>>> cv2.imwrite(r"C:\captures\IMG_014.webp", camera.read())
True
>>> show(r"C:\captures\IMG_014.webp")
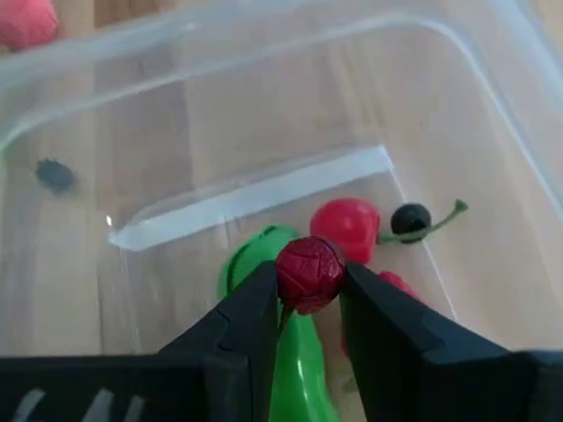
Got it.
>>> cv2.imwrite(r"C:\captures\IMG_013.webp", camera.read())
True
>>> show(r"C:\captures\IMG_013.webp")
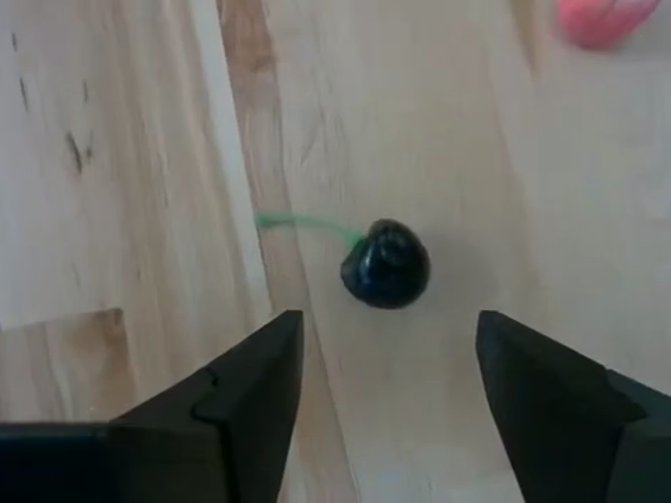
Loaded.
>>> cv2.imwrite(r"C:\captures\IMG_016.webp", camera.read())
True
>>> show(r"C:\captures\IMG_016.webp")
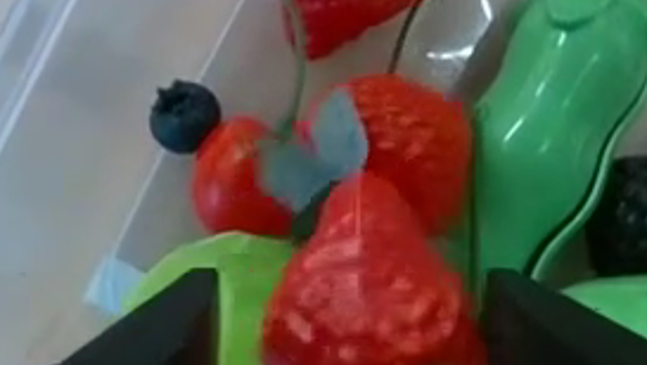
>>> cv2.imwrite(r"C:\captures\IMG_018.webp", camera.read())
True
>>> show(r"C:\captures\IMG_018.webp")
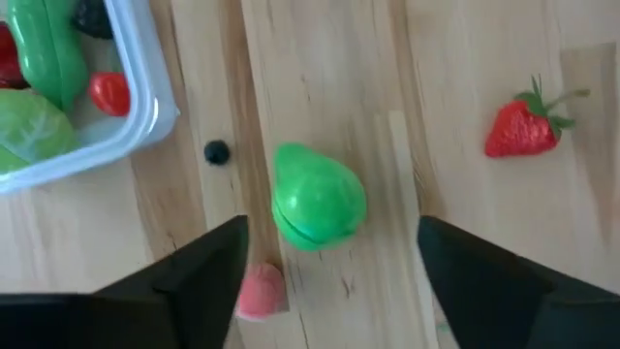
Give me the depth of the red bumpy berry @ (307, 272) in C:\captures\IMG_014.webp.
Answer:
94 millimeters
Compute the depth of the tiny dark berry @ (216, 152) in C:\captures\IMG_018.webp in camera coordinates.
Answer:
190 millimeters
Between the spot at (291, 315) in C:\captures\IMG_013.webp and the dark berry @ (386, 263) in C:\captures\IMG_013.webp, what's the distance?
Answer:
39 millimeters
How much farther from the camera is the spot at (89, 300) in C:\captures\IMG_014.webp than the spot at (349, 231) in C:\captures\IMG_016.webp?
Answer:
46 millimeters
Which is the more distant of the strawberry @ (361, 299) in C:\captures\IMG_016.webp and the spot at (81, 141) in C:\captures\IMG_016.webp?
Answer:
The spot at (81, 141) in C:\captures\IMG_016.webp
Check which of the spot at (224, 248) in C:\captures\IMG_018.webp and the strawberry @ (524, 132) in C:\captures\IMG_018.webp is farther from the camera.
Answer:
The strawberry @ (524, 132) in C:\captures\IMG_018.webp
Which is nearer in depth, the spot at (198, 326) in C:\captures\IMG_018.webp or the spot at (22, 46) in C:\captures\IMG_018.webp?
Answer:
The spot at (198, 326) in C:\captures\IMG_018.webp
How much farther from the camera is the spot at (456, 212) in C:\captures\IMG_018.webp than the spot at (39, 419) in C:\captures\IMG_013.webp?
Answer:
51 millimeters
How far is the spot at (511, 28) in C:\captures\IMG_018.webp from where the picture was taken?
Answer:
184 millimeters
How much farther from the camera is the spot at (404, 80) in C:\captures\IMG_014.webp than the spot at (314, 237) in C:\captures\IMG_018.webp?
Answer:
24 millimeters
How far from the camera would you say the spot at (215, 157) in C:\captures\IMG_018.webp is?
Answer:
191 millimeters
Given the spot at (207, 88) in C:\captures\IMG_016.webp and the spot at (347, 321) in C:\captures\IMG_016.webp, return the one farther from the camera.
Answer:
The spot at (207, 88) in C:\captures\IMG_016.webp
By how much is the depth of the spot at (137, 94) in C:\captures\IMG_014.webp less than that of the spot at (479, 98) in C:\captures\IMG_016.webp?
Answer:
33 millimeters
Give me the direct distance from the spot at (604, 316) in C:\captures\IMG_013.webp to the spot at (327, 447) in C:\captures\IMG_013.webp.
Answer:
104 millimeters
